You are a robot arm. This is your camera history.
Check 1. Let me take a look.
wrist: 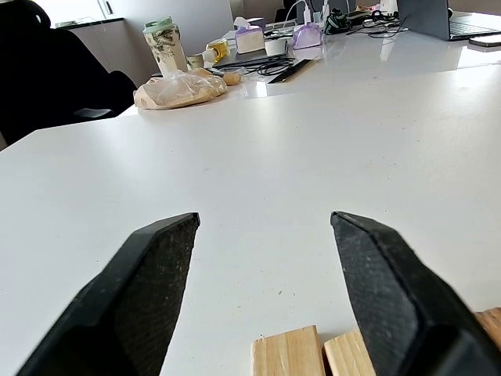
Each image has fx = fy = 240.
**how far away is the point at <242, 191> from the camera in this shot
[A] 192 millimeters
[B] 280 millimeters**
[B] 280 millimeters

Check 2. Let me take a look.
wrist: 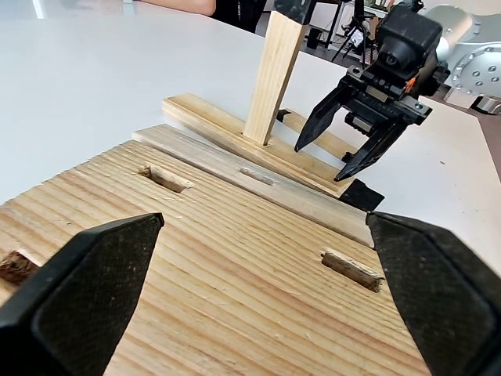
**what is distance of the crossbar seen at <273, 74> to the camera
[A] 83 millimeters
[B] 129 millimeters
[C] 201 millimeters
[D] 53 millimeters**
[C] 201 millimeters

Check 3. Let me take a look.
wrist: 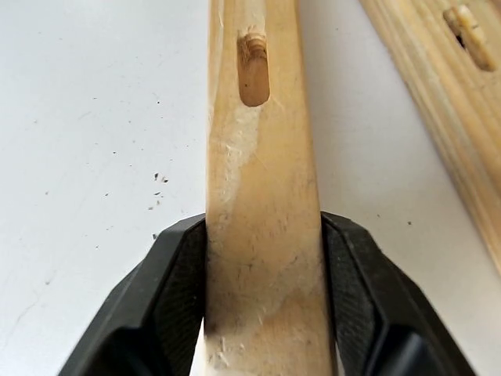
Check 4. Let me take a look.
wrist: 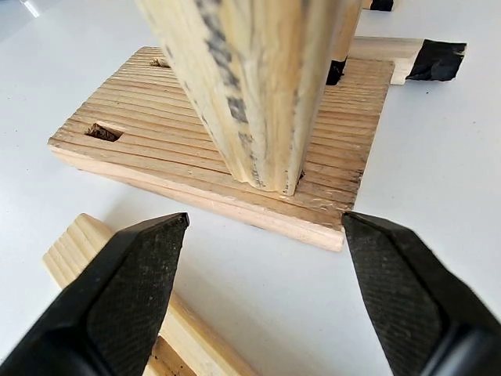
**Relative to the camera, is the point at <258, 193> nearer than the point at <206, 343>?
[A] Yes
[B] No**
[B] No

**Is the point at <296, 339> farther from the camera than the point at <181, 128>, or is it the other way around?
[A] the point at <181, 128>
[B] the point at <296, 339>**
[A] the point at <181, 128>

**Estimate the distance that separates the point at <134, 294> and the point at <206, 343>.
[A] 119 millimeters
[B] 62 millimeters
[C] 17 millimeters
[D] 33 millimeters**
[B] 62 millimeters

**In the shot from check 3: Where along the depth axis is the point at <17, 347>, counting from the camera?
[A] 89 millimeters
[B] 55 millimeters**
[A] 89 millimeters

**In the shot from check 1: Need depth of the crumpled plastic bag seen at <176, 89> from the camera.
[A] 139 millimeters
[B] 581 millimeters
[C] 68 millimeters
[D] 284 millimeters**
[B] 581 millimeters

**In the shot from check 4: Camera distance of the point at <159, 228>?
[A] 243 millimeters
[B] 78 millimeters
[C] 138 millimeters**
[B] 78 millimeters

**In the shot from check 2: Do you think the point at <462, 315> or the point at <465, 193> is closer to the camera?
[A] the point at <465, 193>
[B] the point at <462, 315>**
[B] the point at <462, 315>

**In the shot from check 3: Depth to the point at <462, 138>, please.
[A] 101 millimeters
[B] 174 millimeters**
[A] 101 millimeters

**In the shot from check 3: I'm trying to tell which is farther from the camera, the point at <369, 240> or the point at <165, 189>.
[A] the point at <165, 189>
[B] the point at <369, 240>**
[A] the point at <165, 189>

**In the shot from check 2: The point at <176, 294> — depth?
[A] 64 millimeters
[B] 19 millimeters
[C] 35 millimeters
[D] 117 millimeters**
[D] 117 millimeters

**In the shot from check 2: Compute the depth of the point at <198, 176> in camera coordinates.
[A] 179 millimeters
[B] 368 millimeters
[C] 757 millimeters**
[A] 179 millimeters

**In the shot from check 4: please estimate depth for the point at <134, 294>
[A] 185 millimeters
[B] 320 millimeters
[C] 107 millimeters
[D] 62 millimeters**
[D] 62 millimeters

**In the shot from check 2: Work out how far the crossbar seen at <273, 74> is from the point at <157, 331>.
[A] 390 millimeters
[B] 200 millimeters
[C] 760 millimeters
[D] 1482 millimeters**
[B] 200 millimeters

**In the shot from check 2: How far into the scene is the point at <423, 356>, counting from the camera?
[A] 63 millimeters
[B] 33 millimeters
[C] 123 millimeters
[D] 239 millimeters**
[A] 63 millimeters

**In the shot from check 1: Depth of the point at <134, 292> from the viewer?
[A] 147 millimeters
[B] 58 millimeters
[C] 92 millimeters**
[B] 58 millimeters

